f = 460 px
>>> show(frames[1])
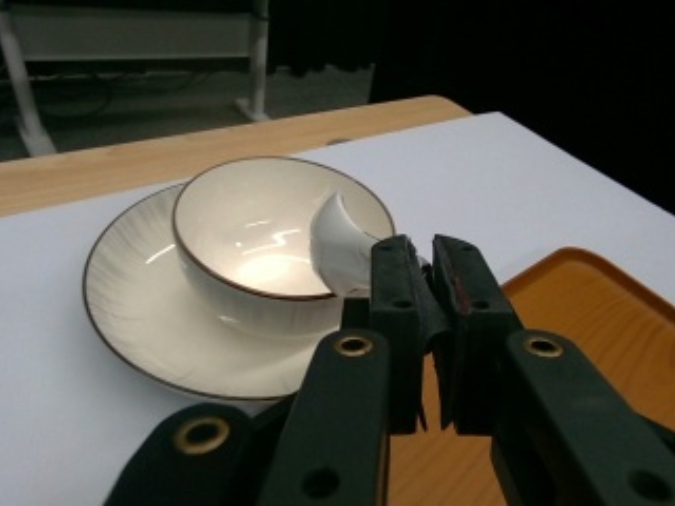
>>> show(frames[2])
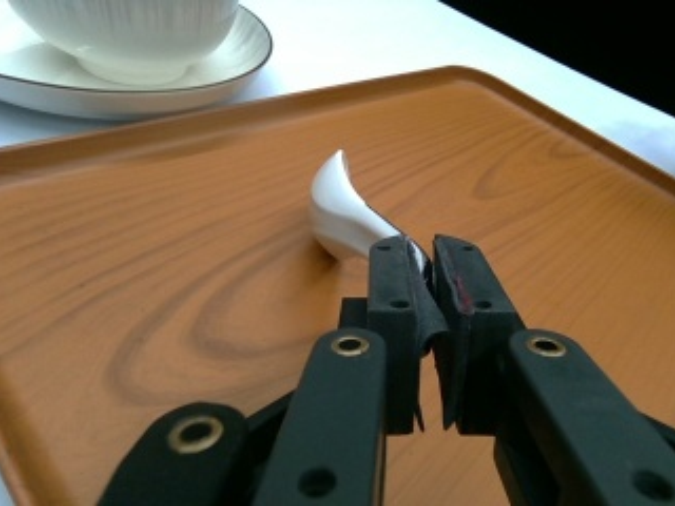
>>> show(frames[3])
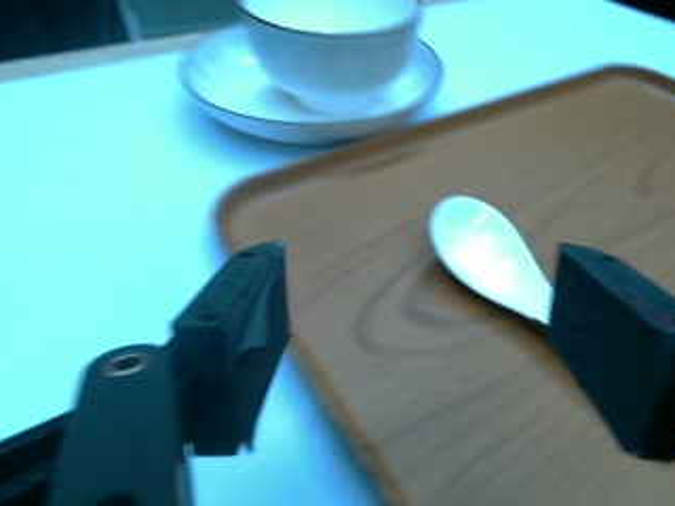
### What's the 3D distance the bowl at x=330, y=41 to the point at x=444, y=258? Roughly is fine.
My estimate is 14 centimetres.

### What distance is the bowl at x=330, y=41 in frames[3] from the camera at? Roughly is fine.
Its depth is about 25 centimetres.

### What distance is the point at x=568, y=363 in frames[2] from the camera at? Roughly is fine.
The point at x=568, y=363 in frames[2] sits about 6 centimetres away.

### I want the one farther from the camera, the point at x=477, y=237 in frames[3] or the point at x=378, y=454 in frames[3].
The point at x=477, y=237 in frames[3] is the farther one.

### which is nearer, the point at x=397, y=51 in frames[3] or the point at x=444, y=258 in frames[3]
The point at x=444, y=258 in frames[3].

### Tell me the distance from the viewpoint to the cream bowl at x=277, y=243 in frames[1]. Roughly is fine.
The camera is 28 centimetres from the cream bowl at x=277, y=243 in frames[1].

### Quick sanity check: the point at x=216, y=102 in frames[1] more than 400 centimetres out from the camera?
No

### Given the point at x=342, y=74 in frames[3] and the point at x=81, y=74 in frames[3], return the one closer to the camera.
That's the point at x=342, y=74 in frames[3].

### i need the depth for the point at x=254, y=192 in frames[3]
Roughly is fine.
Roughly 26 centimetres from the viewpoint.

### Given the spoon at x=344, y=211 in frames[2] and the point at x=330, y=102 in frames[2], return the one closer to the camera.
It's the spoon at x=344, y=211 in frames[2].

